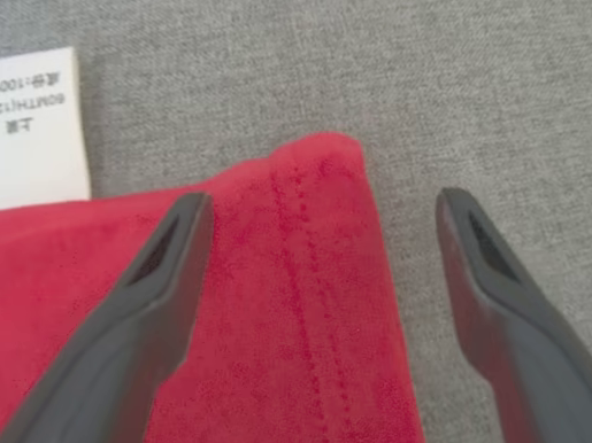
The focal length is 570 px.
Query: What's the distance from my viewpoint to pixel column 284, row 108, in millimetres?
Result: 116 mm
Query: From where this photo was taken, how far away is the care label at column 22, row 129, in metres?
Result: 0.117 m
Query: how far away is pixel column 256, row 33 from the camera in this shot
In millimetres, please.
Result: 119 mm
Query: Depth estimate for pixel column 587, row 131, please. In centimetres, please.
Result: 11.4 cm
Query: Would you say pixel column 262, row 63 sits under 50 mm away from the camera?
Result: No
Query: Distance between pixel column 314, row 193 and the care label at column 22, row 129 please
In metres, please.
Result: 0.061 m
